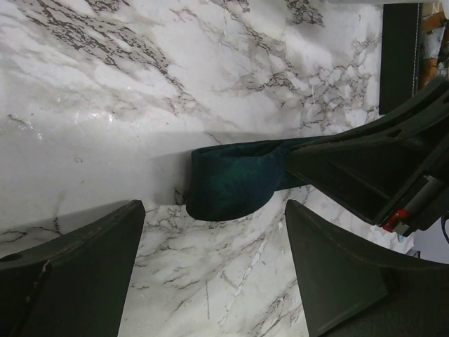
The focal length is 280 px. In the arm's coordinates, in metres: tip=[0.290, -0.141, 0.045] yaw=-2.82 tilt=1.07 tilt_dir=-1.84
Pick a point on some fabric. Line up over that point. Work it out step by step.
Fabric: pixel (236, 177)
Spot straight below the gripper: (201, 204)
Offset right in the image ≈ 0.015 m
Offset up in the image ≈ 0.015 m
Image right, in the arm's axes = (cos(yaw), sin(yaw)) = (cos(-2.82), sin(-2.82)) = (-0.949, -0.316)
Image up, in the arm's axes = (-sin(yaw), cos(yaw)) = (0.316, -0.949)
Move = offset right * image right + offset up * image up = 0.015 * (-0.949, -0.316) + 0.015 * (0.316, -0.949) = (-0.009, -0.019) m
Target = tip + move = (0.290, -0.141) + (-0.009, -0.019) = (0.281, -0.160) m
Distance to move = sqrt((-0.009)^2 + (-0.019)^2) = 0.021 m
Lined up to begin with (within 0.02 m)? 0.021 >= 0.02, so no
